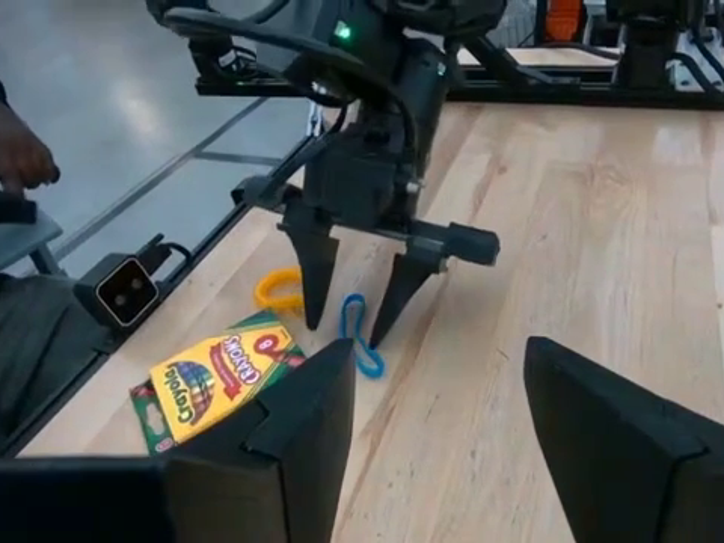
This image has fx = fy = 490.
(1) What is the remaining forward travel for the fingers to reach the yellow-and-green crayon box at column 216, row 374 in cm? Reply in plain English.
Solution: 19.9cm ahead.
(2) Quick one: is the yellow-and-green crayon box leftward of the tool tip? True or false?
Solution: True.
